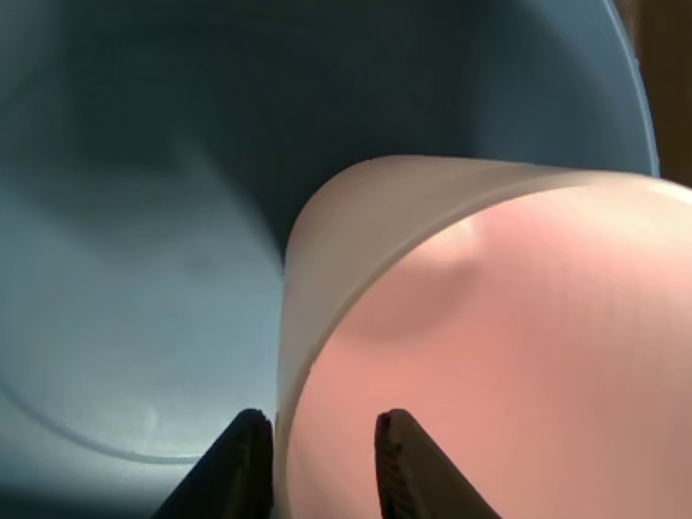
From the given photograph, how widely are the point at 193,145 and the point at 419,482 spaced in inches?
3.97

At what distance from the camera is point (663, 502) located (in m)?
0.11

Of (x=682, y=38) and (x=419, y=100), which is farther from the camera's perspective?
(x=682, y=38)

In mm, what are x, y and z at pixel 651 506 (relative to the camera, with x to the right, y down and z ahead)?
(57, 46, 108)

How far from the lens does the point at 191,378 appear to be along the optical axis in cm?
14.9

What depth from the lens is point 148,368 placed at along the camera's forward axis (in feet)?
0.48

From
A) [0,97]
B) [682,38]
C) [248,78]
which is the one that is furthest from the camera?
[682,38]

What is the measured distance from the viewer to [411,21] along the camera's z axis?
146 millimetres

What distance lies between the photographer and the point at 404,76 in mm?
151

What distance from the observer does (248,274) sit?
14.8 cm

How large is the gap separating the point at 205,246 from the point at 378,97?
61 mm

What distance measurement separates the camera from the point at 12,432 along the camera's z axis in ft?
0.45

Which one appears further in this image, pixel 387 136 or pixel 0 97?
pixel 387 136

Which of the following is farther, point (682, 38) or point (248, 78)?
point (682, 38)

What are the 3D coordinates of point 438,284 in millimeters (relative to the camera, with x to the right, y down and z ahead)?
(23, 6, 143)

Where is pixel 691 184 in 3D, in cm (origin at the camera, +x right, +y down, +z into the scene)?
(11.3, -2.5, 18.7)

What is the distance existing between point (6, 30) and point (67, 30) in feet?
0.04

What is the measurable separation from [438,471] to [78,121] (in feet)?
0.36

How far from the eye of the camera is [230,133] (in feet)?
0.46

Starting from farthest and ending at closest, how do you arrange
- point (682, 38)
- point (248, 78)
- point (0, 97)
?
point (682, 38)
point (248, 78)
point (0, 97)

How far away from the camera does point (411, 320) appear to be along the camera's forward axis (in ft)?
0.47

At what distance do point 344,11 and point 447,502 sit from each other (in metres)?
0.12
